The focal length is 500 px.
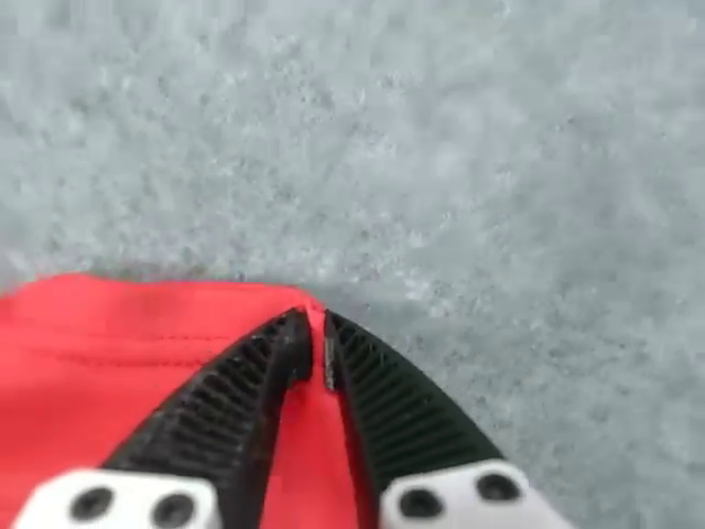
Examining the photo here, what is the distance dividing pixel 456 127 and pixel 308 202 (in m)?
0.05

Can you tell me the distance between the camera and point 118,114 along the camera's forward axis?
12.6 cm

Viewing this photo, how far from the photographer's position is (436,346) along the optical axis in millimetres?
139

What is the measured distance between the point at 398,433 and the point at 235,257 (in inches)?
2.51

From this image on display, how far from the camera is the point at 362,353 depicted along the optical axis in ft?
0.37

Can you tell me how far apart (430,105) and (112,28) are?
85mm

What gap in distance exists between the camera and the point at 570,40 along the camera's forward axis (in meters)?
0.15

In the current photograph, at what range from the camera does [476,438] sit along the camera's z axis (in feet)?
0.29

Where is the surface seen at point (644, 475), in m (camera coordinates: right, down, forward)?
(0.089, 0.065, 0.150)

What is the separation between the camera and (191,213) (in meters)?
0.13

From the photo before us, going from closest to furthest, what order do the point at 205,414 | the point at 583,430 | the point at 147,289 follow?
1. the point at 205,414
2. the point at 147,289
3. the point at 583,430

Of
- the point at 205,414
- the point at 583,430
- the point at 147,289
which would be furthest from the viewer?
the point at 583,430

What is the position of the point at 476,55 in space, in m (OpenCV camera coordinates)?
(0.037, -0.057, 0.142)

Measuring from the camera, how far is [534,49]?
0.14 m

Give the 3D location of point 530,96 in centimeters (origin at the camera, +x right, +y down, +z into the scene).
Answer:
(5.3, -4.7, 14.4)

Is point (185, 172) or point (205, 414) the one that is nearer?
point (205, 414)

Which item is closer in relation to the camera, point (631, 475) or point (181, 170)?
point (181, 170)

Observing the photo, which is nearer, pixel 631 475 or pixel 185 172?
pixel 185 172

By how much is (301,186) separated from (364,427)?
0.219 ft

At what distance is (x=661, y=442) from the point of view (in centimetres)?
15.1

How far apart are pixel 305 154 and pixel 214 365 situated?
61 millimetres

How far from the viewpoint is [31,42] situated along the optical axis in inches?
4.95

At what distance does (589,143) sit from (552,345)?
6.0cm
